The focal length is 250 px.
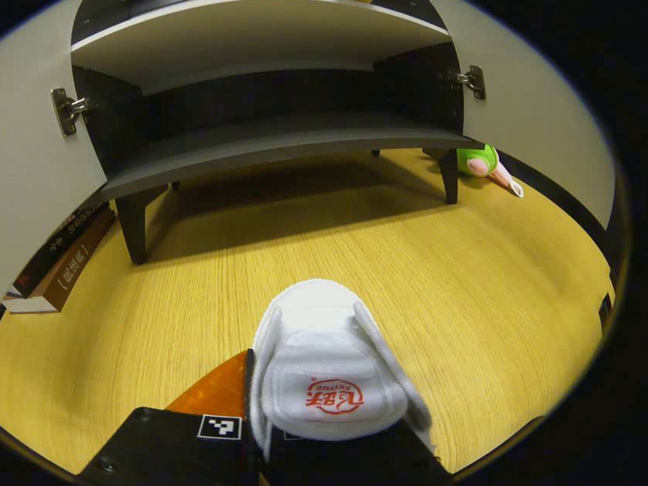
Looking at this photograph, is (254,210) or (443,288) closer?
(443,288)

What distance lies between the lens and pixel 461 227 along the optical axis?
309 mm

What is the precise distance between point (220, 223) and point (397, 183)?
1.006 feet

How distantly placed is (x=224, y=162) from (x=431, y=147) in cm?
23.3

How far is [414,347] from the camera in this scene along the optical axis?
0.175 m

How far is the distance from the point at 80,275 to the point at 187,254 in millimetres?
196

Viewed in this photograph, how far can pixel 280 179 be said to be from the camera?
438 millimetres

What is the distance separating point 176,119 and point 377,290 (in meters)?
0.459

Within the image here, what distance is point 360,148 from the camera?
0.230m

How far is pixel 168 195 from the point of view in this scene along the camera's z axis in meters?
0.418

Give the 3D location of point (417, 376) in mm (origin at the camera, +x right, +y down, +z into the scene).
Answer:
(78, 112, 153)

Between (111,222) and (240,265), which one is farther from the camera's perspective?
(111,222)

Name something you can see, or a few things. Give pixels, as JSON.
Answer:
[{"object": "open cabinet", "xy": [257, 37]}]

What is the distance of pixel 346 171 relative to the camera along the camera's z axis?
1.509 ft

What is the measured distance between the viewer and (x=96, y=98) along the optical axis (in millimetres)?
139

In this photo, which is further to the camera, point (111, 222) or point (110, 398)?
point (111, 222)

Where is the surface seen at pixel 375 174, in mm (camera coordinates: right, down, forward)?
(103, -145, 447)

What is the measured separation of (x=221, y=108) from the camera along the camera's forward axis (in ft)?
1.175
